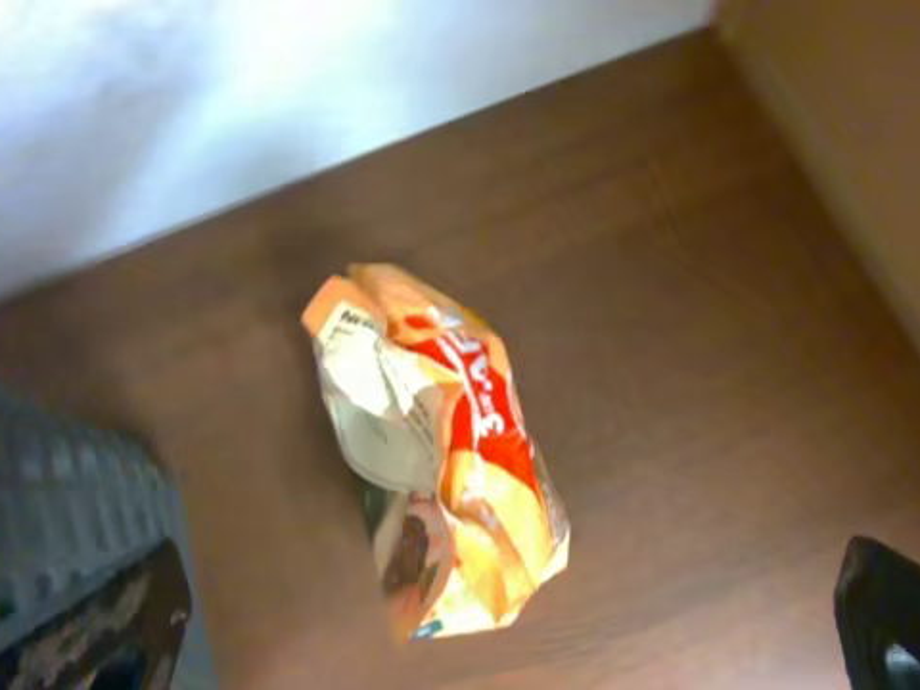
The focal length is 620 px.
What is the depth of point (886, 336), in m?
0.464
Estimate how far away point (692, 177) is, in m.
0.508
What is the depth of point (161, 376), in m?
0.473
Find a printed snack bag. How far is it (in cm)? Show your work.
Pixel: (462, 510)
Edges: (386, 264), (495, 626)
Span in pixels = √((495 - 386)² + (626 - 264)²) = 378 px
Physical span ≈ 18.7 cm
Depth = focal length × physical span / span in pixels = 620 × 18.7 / 378 = 30.7 cm
